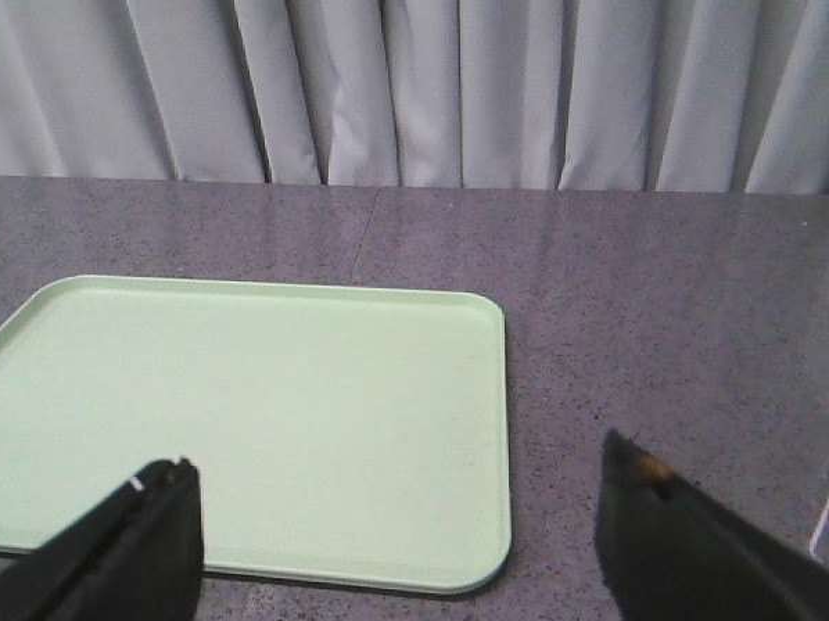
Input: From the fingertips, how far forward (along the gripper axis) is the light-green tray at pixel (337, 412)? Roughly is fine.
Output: 29 centimeters
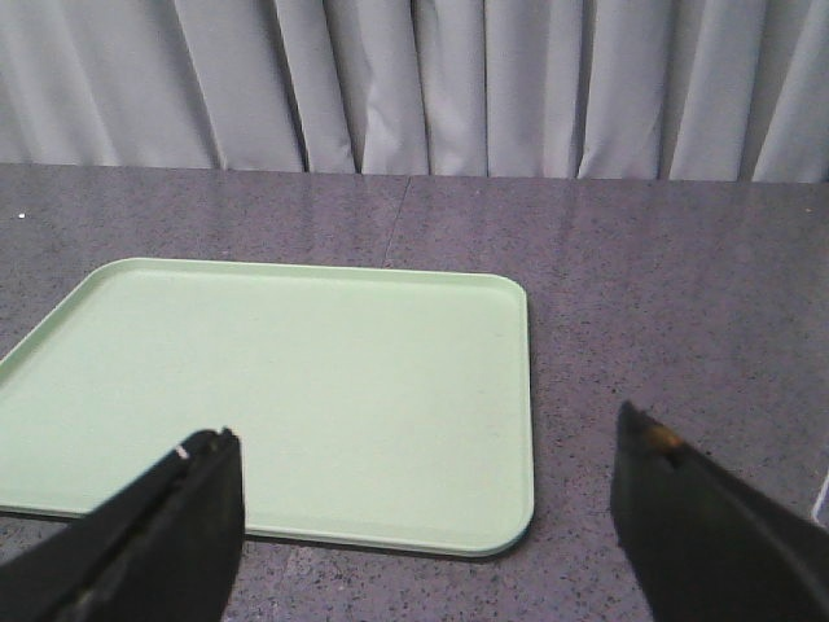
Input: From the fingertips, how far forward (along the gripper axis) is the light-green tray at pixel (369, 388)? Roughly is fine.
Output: 29 centimeters
